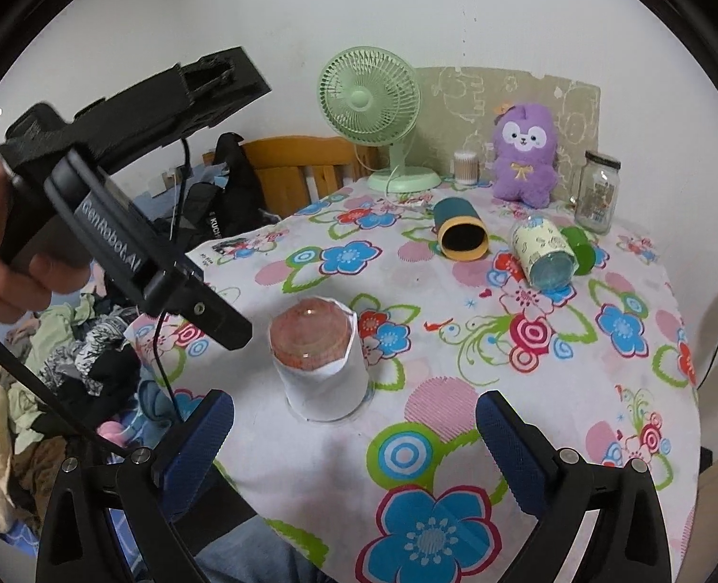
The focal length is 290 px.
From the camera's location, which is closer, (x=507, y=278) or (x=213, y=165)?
(x=507, y=278)

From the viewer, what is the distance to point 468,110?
21.53 inches

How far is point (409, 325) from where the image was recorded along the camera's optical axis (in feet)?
0.938

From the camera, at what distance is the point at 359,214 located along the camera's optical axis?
0.531 metres

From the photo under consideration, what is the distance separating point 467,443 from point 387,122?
53.7 centimetres

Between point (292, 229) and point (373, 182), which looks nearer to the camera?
point (292, 229)

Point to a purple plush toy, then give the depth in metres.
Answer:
(525,156), 0.453 metres

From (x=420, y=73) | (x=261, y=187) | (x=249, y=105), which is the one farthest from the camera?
(x=261, y=187)

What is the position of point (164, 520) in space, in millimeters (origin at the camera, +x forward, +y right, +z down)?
(39, -44, 51)

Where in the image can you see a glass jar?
(598,192)

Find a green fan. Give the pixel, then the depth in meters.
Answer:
(374, 113), 0.484 meters

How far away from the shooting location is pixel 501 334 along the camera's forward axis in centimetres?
25.7

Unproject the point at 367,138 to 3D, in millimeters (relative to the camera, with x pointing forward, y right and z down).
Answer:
(544, 17, -317)

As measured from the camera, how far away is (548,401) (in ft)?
0.624

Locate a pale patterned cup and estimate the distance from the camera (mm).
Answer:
[541,253], 267 mm

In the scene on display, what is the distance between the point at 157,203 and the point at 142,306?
1430mm

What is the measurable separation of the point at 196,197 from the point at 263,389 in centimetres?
104.5

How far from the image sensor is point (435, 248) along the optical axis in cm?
39.7

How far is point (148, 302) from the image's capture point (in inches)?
2.97

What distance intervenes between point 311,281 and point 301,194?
0.732 m

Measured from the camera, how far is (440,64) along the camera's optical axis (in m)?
0.510
